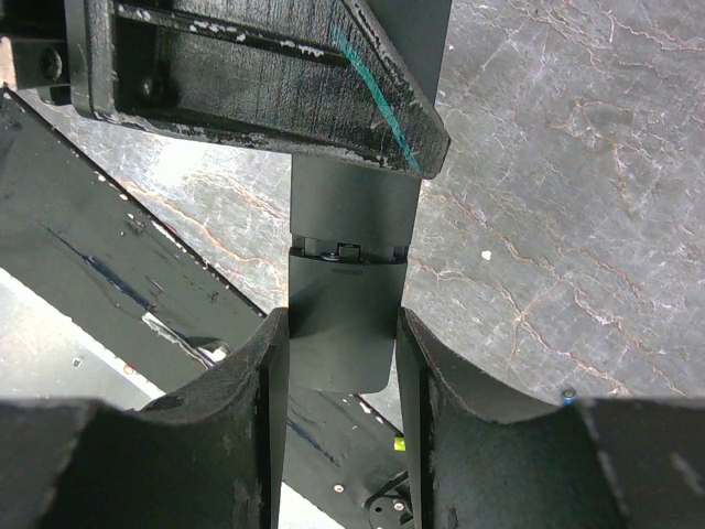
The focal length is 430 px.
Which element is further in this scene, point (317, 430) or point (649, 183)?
point (317, 430)

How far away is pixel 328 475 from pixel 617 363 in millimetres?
255

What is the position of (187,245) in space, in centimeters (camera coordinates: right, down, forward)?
(-11.9, -1.5, 31.3)

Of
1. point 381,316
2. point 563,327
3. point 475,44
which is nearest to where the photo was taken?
point 381,316

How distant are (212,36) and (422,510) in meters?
0.11

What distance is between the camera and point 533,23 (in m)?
0.25

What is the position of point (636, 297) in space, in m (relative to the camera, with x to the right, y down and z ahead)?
(0.205, 0.023, 0.306)

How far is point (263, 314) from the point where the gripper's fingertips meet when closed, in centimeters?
19.3

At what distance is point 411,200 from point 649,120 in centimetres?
22.7

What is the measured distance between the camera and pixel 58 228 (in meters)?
0.31

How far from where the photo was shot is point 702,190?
0.909ft

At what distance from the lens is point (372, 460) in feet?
1.21

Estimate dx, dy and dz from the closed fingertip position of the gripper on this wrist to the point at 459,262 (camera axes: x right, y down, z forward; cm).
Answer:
(8.0, -2.0, 15.6)

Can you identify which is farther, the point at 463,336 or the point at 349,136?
the point at 463,336

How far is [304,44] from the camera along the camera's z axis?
0.317 ft

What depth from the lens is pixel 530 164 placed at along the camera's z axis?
0.28 metres

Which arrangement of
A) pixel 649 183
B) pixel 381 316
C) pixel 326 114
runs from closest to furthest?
1. pixel 326 114
2. pixel 381 316
3. pixel 649 183

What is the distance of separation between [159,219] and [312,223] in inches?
8.65

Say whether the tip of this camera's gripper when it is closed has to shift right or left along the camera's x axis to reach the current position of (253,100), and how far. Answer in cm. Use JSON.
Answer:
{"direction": "left", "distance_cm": 2.1}

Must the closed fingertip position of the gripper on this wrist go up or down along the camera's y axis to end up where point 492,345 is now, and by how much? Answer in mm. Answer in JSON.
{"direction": "down", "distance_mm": 43}

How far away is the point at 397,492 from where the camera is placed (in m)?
0.38

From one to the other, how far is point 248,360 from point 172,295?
255 mm

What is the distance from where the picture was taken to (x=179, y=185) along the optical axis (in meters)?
0.30

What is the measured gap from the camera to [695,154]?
27.0 centimetres

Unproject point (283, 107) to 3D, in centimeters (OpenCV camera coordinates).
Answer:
(-1.6, -3.9, 10.5)

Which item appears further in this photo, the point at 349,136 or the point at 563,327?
the point at 563,327

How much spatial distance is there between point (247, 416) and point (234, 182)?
24.5 cm
